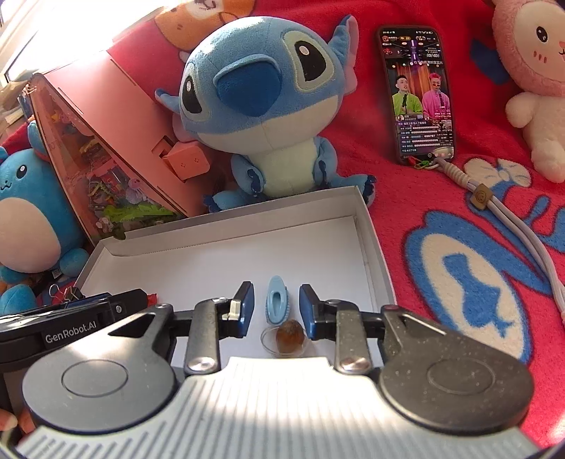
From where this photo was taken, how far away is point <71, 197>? Close to 24.1 centimeters.
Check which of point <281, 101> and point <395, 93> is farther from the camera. Looks like point <395, 93>.
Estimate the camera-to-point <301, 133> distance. Approximately 20.2 centimeters.
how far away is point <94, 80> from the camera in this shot 18.9 centimeters.
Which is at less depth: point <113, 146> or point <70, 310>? Point <70, 310> is closer.
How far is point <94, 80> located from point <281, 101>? Around 20.1 centimeters, point to point.
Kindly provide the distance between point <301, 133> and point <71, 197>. Estimated: 27.0 centimeters.
